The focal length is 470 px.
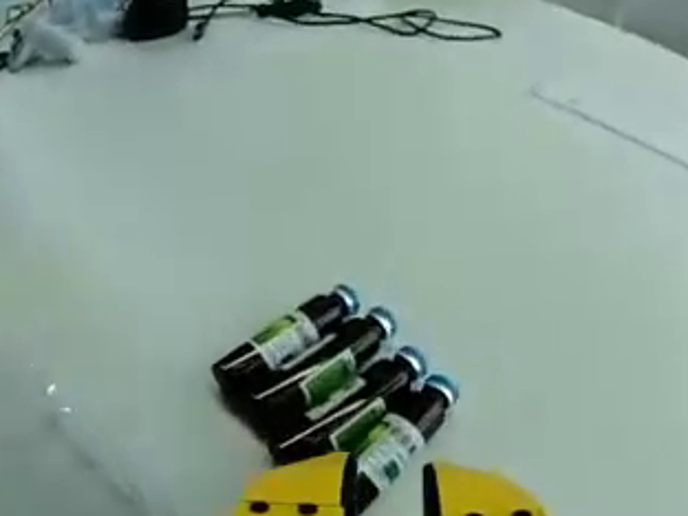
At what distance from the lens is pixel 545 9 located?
76.6cm

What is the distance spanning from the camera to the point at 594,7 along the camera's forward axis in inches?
41.71

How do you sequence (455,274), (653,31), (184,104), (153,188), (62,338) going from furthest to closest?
(653,31) → (184,104) → (153,188) → (455,274) → (62,338)

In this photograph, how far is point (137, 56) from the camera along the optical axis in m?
0.454

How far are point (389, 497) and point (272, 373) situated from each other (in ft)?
0.207

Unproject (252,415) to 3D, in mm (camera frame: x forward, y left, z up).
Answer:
(172, 37, -61)

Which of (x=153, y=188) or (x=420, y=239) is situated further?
(x=153, y=188)

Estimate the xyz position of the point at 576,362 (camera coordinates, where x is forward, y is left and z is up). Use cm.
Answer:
(19.4, -10.7, -5.0)

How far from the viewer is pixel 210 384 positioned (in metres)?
0.183

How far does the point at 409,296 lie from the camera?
0.222 meters

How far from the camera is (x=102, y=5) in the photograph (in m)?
0.535

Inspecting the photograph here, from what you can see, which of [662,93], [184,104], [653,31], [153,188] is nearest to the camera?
[153,188]

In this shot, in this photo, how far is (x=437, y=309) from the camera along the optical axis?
0.217 m

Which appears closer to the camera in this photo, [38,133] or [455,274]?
[455,274]

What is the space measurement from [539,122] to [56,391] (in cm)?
40.2

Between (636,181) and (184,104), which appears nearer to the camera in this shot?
(636,181)

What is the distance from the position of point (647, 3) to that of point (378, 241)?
1.281 m

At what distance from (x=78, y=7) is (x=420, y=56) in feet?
1.640

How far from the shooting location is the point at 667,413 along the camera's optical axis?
170mm

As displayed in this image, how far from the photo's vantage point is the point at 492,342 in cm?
20.3

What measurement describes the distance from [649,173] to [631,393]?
234 mm

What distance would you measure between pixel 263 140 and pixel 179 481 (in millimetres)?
239

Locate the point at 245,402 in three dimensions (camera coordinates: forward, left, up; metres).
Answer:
(0.171, 0.039, -0.055)
